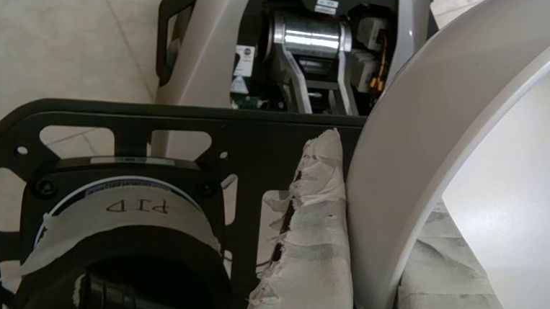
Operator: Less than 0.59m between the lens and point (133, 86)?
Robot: No
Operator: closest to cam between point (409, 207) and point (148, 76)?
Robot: Point (409, 207)
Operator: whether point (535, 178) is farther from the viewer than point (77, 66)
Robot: No
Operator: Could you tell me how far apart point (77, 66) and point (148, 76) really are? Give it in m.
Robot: 0.138m
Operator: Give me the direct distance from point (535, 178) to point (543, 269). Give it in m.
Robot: 0.037m
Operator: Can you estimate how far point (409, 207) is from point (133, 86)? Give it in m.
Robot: 1.031m
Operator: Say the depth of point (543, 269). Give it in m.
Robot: 0.174m
